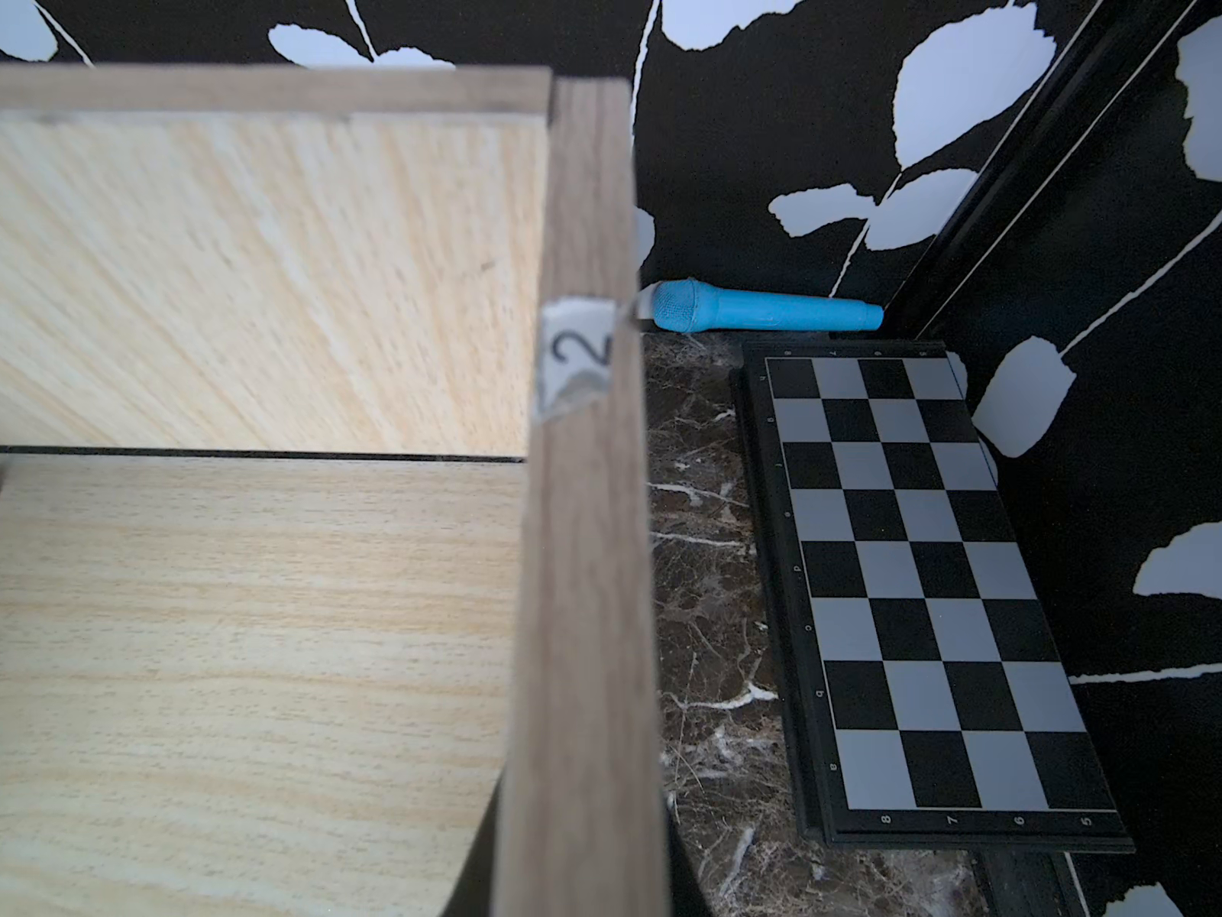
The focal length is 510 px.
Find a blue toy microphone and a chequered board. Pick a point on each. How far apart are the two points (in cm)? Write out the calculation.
Blue toy microphone: pixel (755, 308), depth: about 49.7 cm
Chequered board: pixel (915, 571), depth: about 36.9 cm
Difference across the image: about 22.5 cm
Depth difference = 49.7 - 36.9 = 12.8 cm
Straight-line distance = sqrt(difference across the image^2 + depth difference^2) = sqrt(22.5^2 + 12.8^2) = 25.9 cm
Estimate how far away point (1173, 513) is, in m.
0.307
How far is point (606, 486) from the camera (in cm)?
6.3
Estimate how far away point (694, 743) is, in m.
0.361
